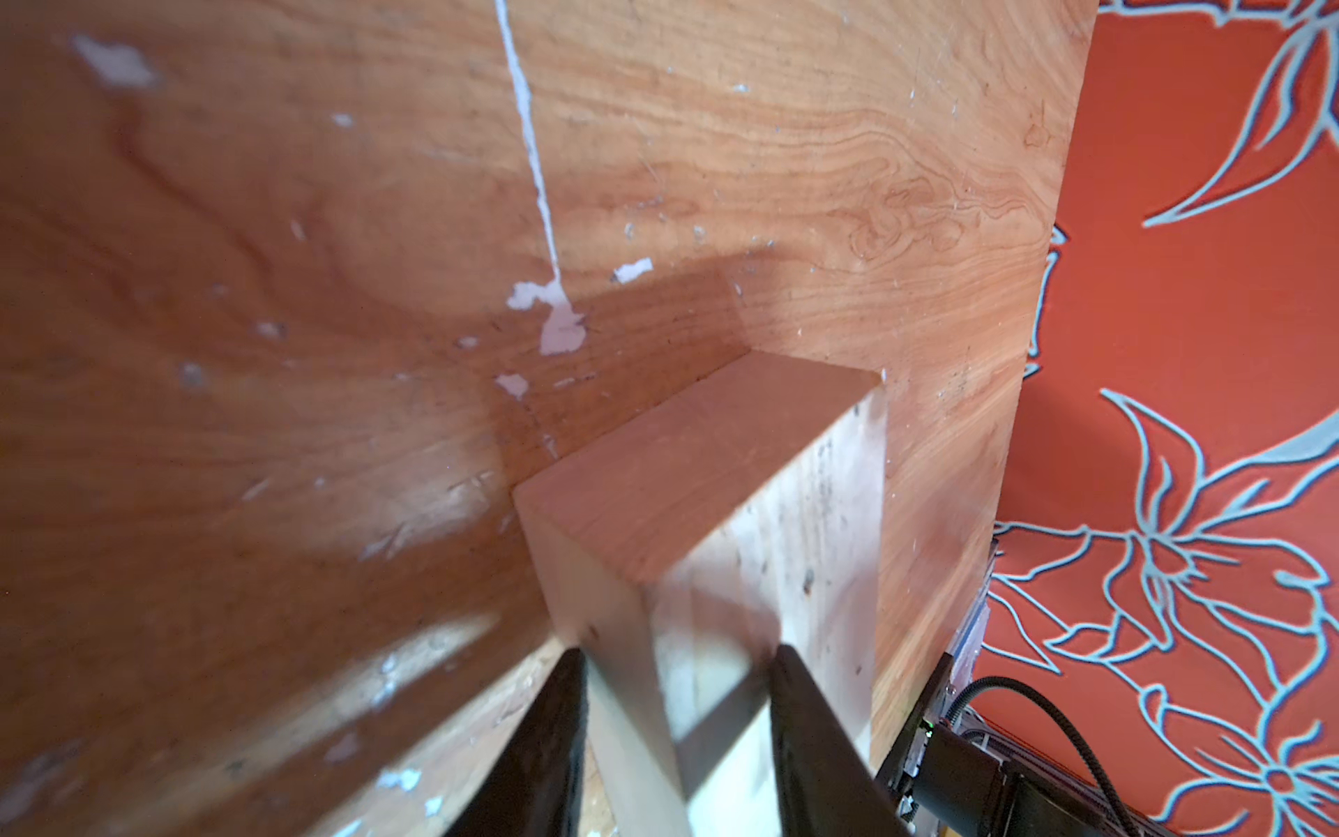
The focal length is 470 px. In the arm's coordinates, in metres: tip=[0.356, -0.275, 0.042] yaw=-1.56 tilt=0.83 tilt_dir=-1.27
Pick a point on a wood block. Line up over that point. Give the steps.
Wood block: at (704, 524)
Where the gripper would land: (677, 670)
Gap right in the image ≈ -0.008 m (as if seen from straight overhead; perspective puts the point's pixel right of the landing spot)
Gap up in the image ≈ 0.037 m
Image right, in the arm's axes = (cos(yaw), sin(yaw)) = (cos(-1.56), sin(-1.56)) = (0.011, -1.000)
Image up, in the arm's axes = (-sin(yaw), cos(yaw)) = (1.000, 0.011)
Move = gap right × image right + gap up × image up = -0.008 × (0.011, -1.000) + 0.037 × (1.000, 0.011) = (0.037, 0.008) m
New position = tip + move = (0.356, -0.275) + (0.037, 0.008) = (0.393, -0.267) m
Distance to move = √(0.037² + 0.008²) = 0.038 m
Already lined up (within 0.02 m)? 0.038 ≥ 0.02, so no
